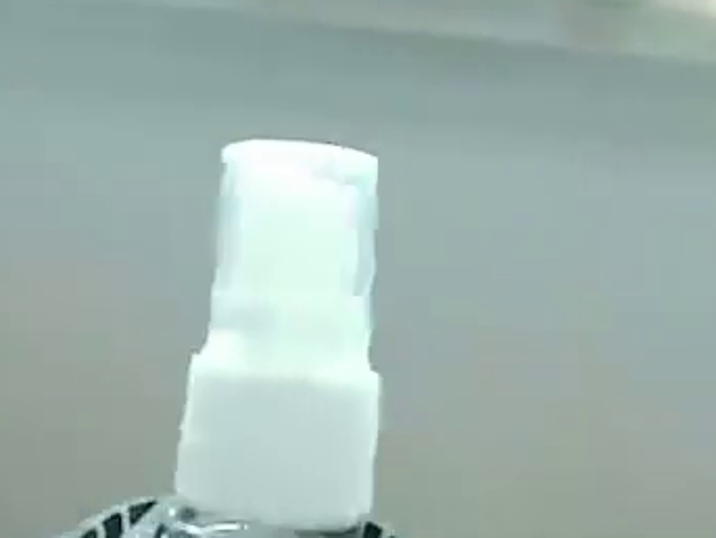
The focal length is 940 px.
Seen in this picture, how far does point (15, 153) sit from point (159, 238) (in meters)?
0.059

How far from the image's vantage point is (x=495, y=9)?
0.316 meters

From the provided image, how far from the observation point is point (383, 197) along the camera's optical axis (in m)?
0.357

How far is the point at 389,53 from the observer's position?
0.342m

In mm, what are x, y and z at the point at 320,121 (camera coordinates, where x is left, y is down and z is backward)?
(14, -54, -347)

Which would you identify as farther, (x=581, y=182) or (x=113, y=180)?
(x=581, y=182)

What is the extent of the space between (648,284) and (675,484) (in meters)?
0.098

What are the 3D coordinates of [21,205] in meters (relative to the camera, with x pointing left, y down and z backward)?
(0.122, -0.023, -0.339)

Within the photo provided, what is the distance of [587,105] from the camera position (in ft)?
1.184

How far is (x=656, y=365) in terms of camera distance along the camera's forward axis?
40.3 cm

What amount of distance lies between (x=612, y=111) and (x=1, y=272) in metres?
0.236

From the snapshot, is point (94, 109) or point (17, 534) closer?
point (94, 109)

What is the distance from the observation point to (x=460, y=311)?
38.0 cm

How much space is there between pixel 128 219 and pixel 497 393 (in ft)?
0.548

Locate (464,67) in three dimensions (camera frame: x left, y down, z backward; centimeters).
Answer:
(-3.8, -7.2, -34.8)

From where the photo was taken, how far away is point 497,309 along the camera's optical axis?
0.383 metres

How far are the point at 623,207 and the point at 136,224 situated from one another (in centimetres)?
18.8

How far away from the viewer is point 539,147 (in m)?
0.363

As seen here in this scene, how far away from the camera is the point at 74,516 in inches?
14.91

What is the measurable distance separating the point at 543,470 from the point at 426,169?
0.476ft

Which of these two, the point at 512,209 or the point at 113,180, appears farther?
the point at 512,209
